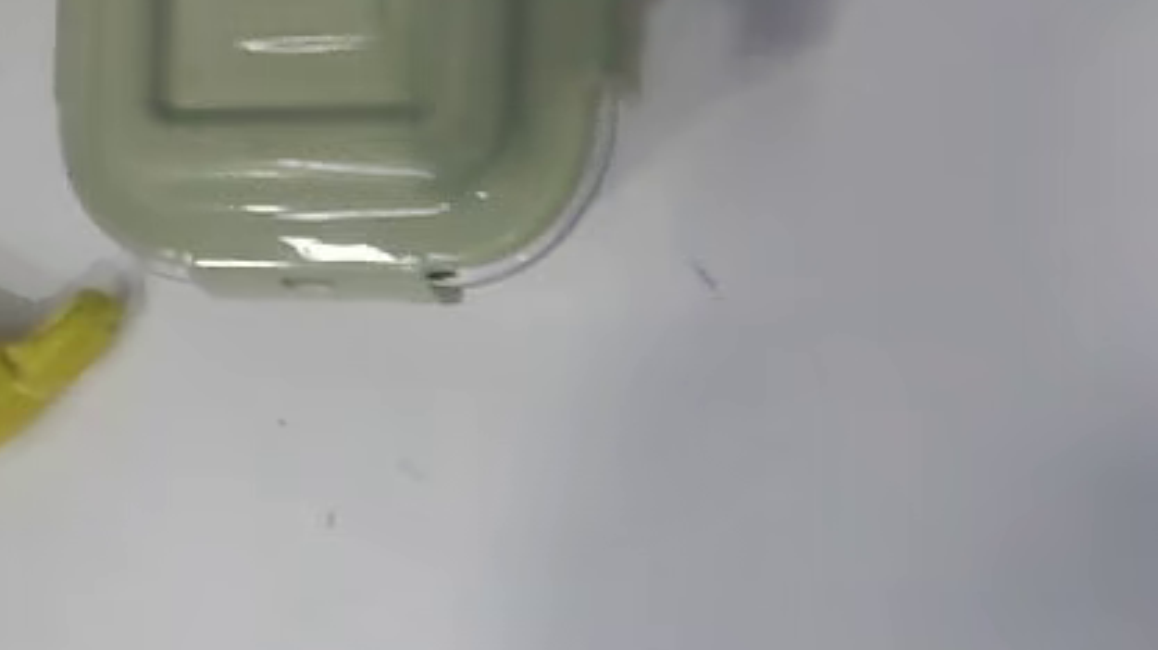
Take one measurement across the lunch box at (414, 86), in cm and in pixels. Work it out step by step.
Real size: about 10.2 cm
Edges: (56, 86), (628, 86)
Size in pixels = 628 - 56 = 572 px
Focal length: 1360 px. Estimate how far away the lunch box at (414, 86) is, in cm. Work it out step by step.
Depth = focal length * real size / size in pixels = 1360 * 10.2 / 572 = 24.3 cm
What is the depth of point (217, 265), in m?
0.24
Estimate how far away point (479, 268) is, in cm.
22.5
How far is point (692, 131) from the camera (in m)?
0.26
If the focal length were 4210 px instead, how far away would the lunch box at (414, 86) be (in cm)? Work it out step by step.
Depth = focal length * real size / size in pixels = 4210 * 10.2 / 572 = 75.1 cm
